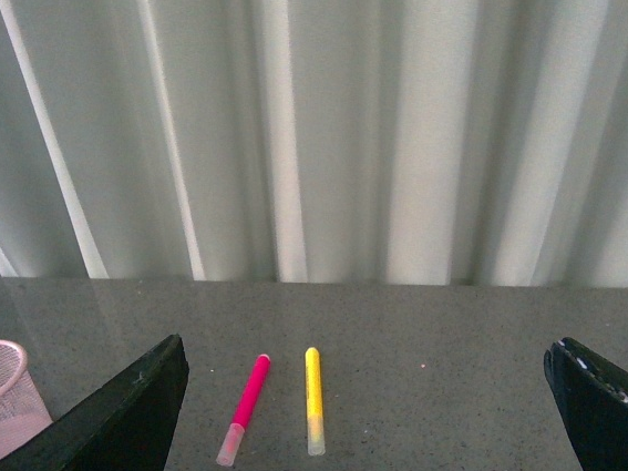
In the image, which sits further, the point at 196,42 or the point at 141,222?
the point at 141,222

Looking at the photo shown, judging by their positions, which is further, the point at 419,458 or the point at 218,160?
the point at 218,160

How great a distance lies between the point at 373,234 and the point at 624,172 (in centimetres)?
34.4

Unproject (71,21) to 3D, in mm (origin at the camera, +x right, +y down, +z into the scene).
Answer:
(-282, -248, 524)

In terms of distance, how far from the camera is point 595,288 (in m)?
0.62

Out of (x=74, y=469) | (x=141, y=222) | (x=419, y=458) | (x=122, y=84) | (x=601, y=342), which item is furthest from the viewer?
(x=141, y=222)

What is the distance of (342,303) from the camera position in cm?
60.6

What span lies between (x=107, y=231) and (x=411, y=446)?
50.5 cm

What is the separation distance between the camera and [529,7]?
0.50m

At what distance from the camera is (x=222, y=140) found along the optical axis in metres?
0.59

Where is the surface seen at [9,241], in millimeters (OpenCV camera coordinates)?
(-452, 8, 660)

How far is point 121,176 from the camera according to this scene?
2.056 feet

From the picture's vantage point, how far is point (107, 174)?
61.3 centimetres

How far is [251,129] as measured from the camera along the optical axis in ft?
1.98

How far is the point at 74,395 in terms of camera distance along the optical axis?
47.2cm

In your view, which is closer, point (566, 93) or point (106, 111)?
point (566, 93)

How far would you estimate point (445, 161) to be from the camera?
21.50 inches

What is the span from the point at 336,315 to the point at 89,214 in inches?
14.59

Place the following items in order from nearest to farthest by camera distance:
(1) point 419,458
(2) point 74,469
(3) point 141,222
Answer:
1. (2) point 74,469
2. (1) point 419,458
3. (3) point 141,222

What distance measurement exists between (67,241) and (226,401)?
1.402ft

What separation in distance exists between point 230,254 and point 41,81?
322 mm

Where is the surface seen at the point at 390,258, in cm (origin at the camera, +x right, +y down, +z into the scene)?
(11.4, 3.5, 65.2)

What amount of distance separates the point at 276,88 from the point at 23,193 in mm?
415
